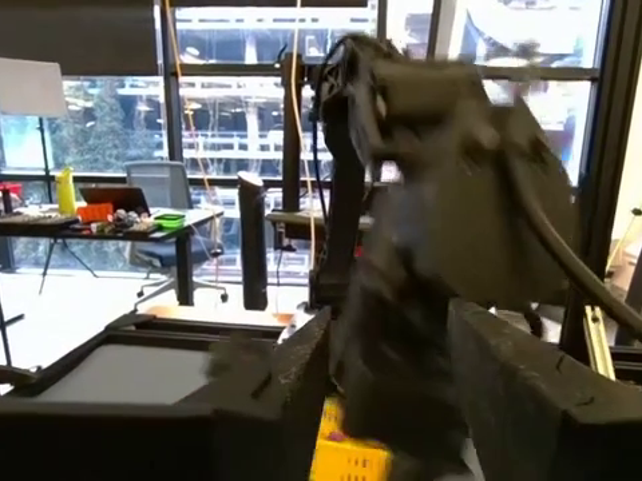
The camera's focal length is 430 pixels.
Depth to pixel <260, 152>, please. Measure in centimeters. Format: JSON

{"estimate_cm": 349.6}

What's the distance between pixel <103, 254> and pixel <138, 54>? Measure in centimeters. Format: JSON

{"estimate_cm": 157.9}

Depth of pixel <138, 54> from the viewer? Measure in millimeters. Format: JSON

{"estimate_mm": 3355}

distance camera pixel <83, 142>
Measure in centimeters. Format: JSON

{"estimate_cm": 351.1}

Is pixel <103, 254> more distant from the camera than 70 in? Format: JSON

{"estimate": true}

